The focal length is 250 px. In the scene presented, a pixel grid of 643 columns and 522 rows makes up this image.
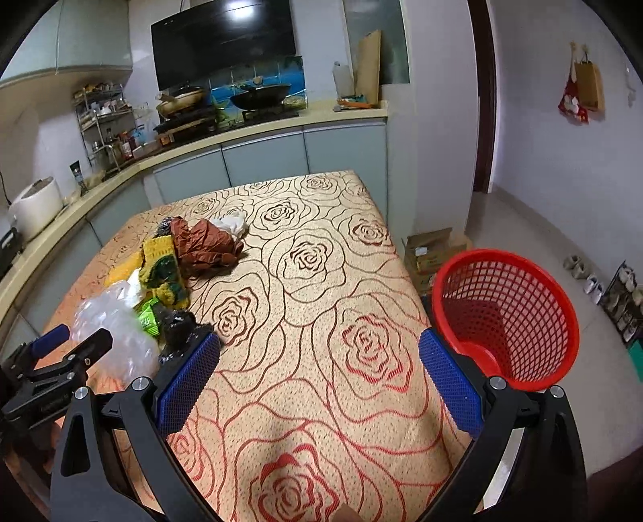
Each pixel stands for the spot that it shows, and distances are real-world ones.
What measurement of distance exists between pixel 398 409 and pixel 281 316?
0.142 meters

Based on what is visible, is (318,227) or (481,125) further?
(481,125)

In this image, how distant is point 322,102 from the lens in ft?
4.336

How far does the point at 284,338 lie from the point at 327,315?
4.6 centimetres

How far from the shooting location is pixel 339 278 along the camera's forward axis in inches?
10.79

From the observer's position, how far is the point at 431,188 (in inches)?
35.74

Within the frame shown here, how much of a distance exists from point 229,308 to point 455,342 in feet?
0.762

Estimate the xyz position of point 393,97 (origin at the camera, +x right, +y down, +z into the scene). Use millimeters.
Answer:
(304, -684, 820)

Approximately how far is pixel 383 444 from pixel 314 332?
11.7 cm

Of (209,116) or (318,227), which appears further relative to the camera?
(209,116)

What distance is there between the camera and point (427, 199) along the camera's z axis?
942 mm

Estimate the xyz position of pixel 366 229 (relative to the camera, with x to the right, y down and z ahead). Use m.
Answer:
(0.066, -0.048, 0.344)

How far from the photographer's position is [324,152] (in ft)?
3.338

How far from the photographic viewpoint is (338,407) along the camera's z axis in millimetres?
163

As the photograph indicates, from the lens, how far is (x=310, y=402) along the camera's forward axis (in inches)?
6.63

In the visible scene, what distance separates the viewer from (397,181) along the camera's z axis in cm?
104.7

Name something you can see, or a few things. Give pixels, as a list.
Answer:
- red mesh basket (522,281)

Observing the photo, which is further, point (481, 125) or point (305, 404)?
point (481, 125)
